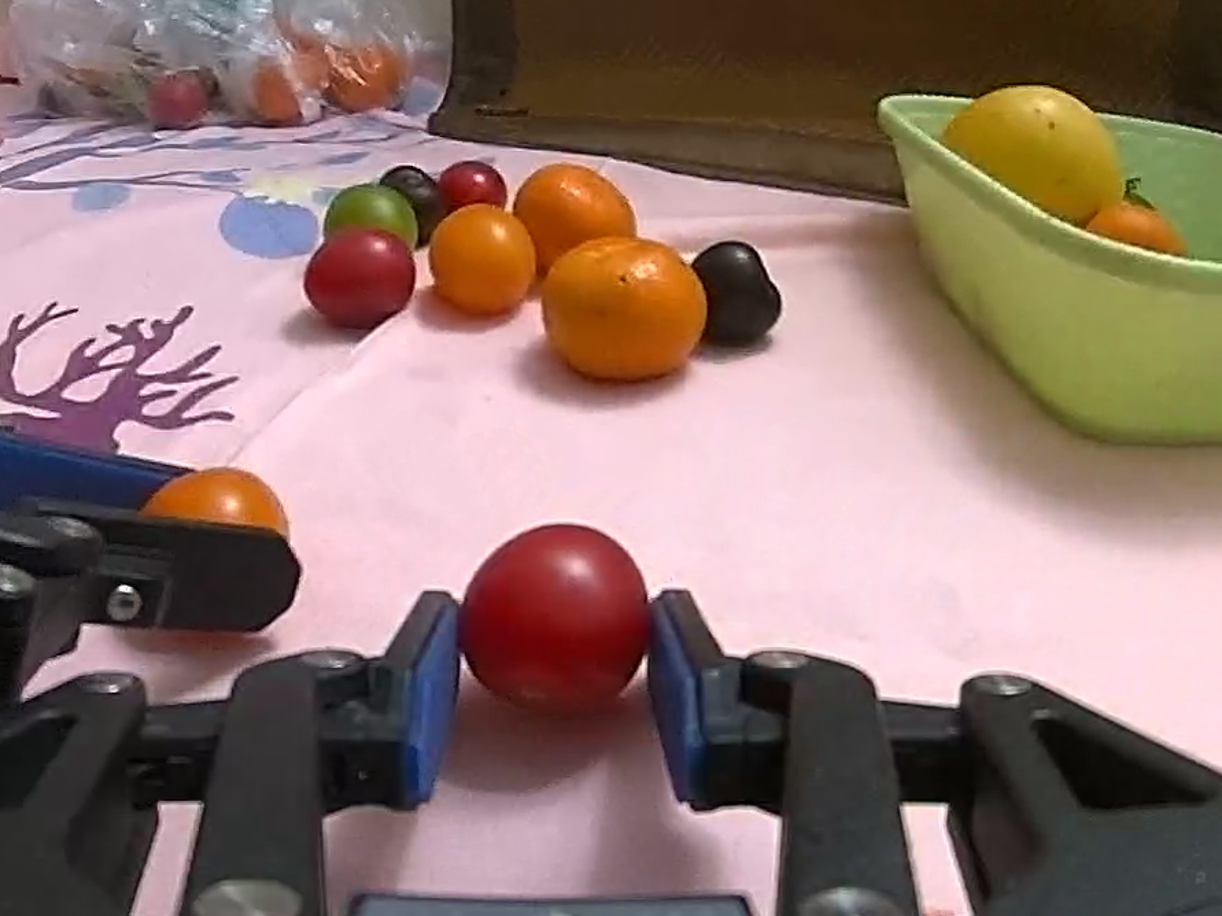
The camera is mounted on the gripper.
If my eyes are on the orange located at (621, 302) and I'm where the camera is, should I glance right or left to spot the yellow fruit located at (1033, 140)?
Answer: Right.
If I crop a thin strip at a time from the left side, which of the orange located at (621, 302) or the yellow fruit located at (1033, 140) stays in the picture longer?
Answer: The yellow fruit.
